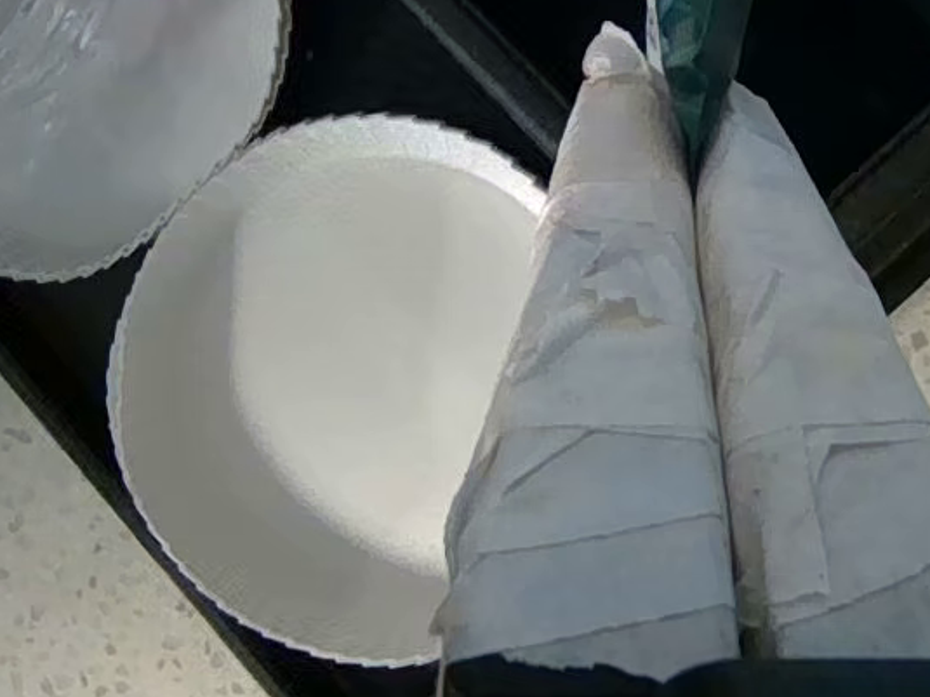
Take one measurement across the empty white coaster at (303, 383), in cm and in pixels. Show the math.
Real size ≈ 10.0 cm
Edges: (244, 625), (369, 115)
Size in the image = sqrt((369 - 244)^2 + (625 - 115)^2) = 525 px
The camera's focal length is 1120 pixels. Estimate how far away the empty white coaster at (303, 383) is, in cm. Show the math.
Depth = focal length * real size / size in the image = 1120 * 10.0 / 525 = 21.3 cm
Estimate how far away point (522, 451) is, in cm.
7.8
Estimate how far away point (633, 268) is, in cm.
9.0
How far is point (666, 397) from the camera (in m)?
0.081
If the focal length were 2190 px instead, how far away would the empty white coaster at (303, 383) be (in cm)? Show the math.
Depth = focal length * real size / size in the image = 2190 * 10.0 / 525 = 41.7 cm
